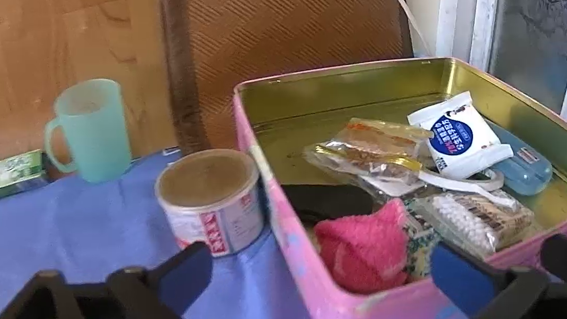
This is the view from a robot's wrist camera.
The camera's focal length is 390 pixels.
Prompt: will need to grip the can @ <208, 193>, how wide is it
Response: Something like 3 in.

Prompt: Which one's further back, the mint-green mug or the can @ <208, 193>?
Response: the mint-green mug

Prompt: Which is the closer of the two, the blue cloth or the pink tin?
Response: The blue cloth is closer.

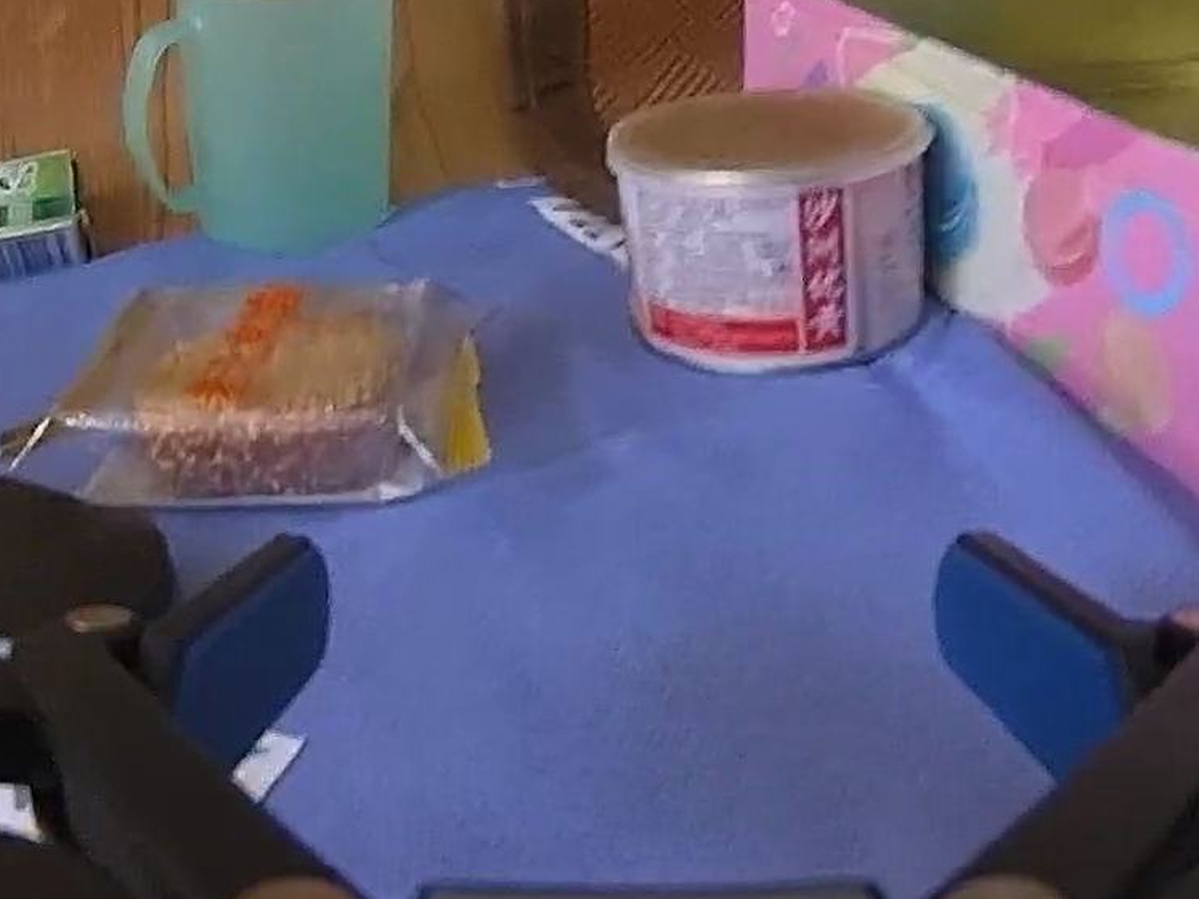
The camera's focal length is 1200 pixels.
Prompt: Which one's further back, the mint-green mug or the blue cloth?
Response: the mint-green mug

